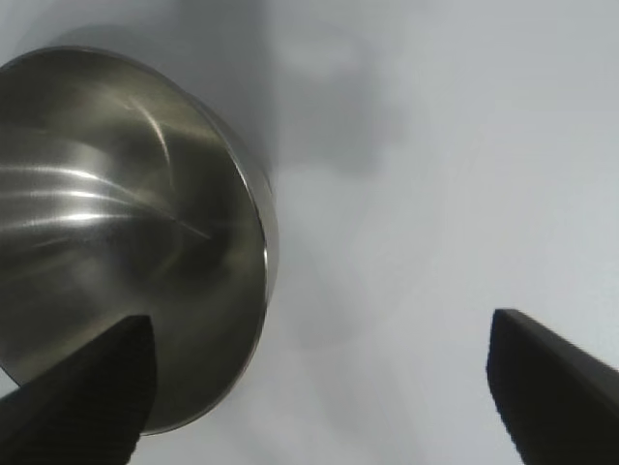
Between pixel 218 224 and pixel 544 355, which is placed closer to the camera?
pixel 544 355

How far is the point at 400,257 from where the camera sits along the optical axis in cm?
28.6

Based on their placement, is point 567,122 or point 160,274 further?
point 160,274

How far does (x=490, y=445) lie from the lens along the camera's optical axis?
0.285 m

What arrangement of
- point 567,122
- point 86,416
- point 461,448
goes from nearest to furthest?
point 86,416 → point 567,122 → point 461,448

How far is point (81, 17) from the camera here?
325 mm

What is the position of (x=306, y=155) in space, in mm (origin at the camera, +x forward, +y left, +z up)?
(295, 4, 40)

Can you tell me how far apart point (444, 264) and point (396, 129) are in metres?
0.081

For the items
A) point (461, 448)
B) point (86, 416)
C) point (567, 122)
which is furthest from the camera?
point (461, 448)

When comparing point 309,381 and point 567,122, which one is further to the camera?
point 309,381

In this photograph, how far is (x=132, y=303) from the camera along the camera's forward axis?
322mm

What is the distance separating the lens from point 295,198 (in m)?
0.300

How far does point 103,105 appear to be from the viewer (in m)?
0.275

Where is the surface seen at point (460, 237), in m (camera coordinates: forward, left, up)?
(0.276, -0.082, -0.009)

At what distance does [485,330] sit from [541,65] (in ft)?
0.473

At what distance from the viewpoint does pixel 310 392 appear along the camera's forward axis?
0.311 m

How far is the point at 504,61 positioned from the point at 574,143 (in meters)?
0.055

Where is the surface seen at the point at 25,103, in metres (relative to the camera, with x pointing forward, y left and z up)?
(0.258, 0.148, 0.061)

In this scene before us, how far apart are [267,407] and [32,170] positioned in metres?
0.201

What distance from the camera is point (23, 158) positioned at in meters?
0.281

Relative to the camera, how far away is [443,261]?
0.919 ft

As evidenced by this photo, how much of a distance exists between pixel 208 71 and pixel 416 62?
0.125 m

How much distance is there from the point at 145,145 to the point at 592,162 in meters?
0.250
